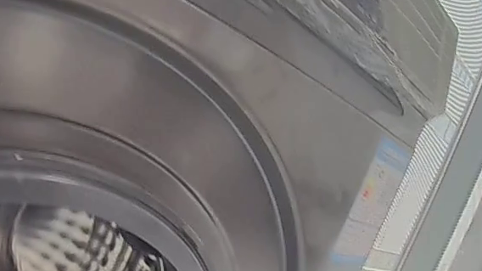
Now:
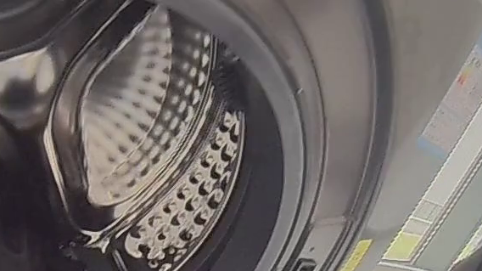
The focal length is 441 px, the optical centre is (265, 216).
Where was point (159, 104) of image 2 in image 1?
[83, 236]
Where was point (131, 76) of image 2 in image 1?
[55, 210]
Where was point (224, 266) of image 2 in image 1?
out of view
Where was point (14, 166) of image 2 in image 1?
out of view
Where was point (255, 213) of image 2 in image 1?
out of view
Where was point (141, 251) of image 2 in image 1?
out of view
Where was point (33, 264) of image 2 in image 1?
out of view
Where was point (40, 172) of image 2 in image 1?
out of view
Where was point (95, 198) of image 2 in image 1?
out of view
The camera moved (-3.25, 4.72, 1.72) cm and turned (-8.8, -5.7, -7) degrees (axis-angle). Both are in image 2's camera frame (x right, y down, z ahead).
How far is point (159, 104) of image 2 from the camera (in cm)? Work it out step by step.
Same point in image 1: (83, 236)
Lens distortion: too large to triangulate
Depth ≈ 54.9 cm
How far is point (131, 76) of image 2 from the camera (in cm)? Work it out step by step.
Same point in image 1: (55, 210)
Lens distortion: too large to triangulate
Depth ≈ 50.1 cm
